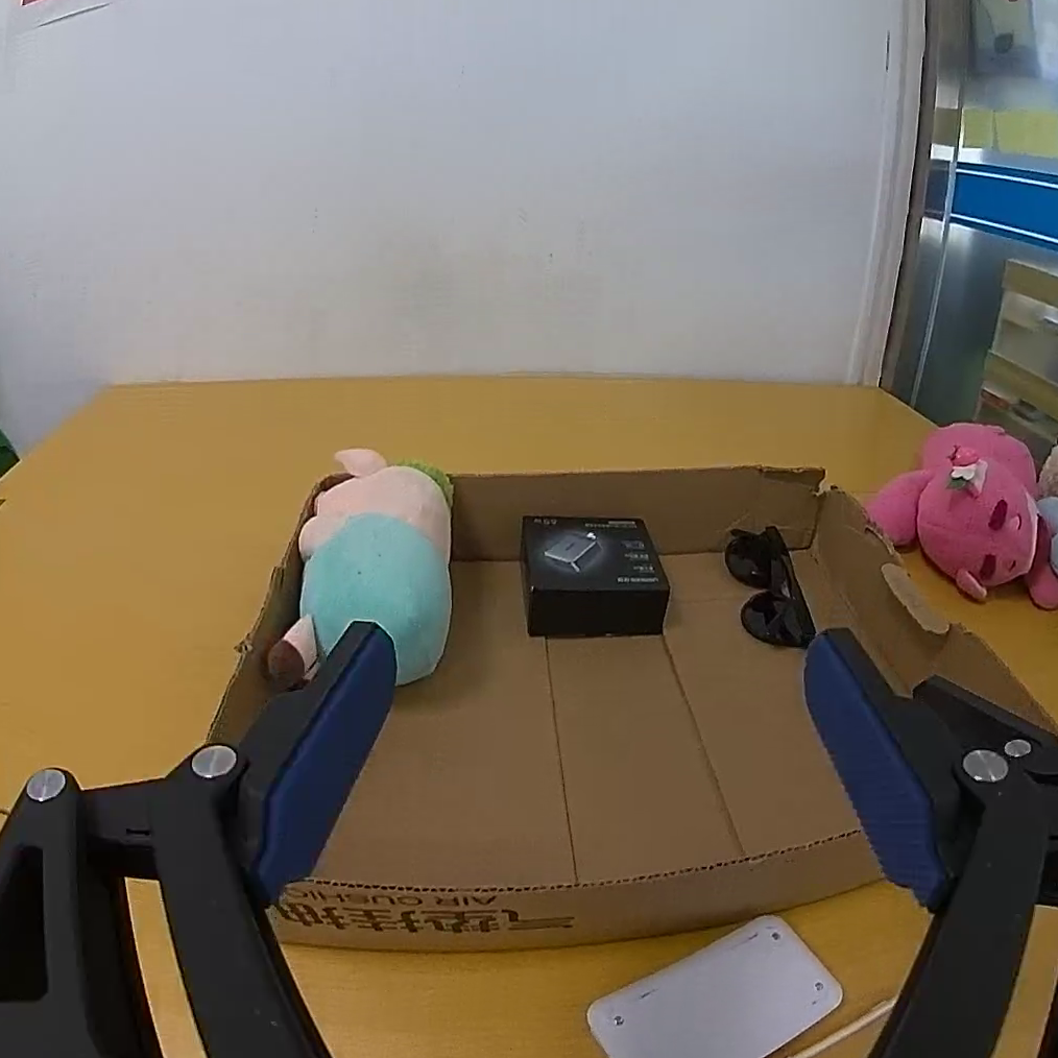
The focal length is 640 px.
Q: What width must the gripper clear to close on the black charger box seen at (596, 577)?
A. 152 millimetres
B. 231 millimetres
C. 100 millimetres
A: C
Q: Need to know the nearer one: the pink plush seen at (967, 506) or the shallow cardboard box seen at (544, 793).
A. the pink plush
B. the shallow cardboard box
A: B
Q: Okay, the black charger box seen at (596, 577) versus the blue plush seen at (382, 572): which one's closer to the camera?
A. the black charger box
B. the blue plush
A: B
